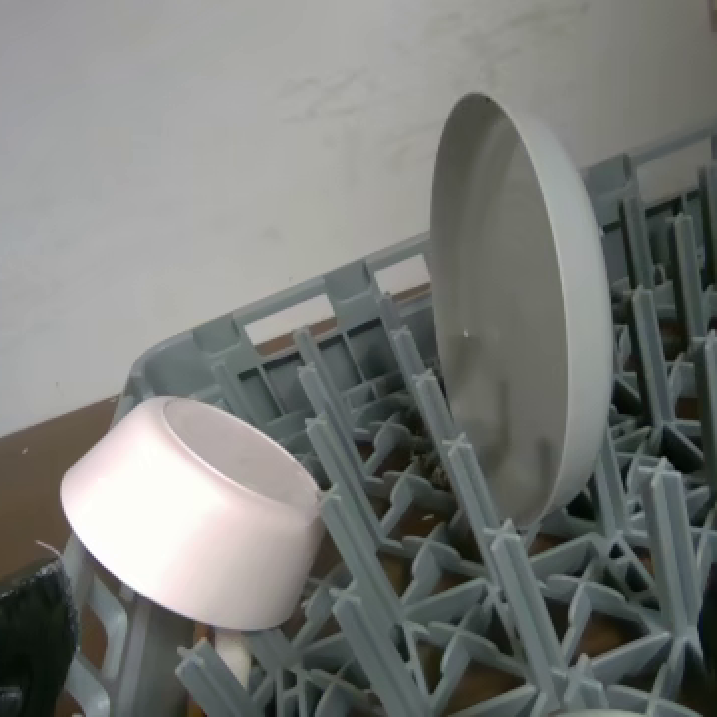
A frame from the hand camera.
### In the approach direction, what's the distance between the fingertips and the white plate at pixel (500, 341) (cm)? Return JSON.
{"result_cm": 23.6}

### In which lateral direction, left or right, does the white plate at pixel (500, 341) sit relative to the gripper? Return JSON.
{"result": "right"}

